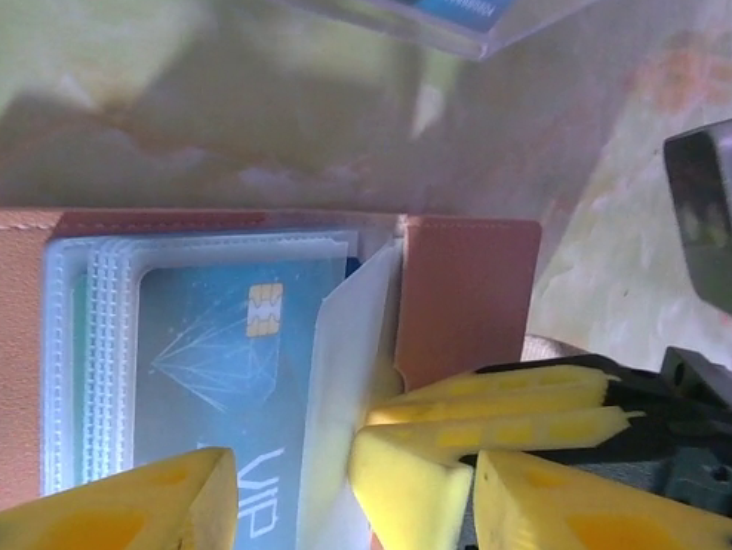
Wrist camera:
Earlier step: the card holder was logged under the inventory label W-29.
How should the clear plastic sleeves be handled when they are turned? They should be gripped lightly by the edge and turned slowly so that they do not crease or tear.
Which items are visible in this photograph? A brown card holder with clear sleeves, a blue card marked VIP, yellow gripper fingers, part of a clear plastic item, and dark mechanical parts are visible.
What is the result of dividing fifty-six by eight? Fifty-six divided by eight equals seven.
How much distance separates the camera from the blue credit card at (208, 378)? approx. 11 cm
How far do you reckon the blue credit card at (208, 378) is from the surface at (729, 8)? approx. 36 cm
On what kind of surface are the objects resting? A marbled, glossy surface
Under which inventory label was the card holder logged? Label W-29
Looking at this photo, what's the depth of the surface at (380, 24)? approx. 14 cm
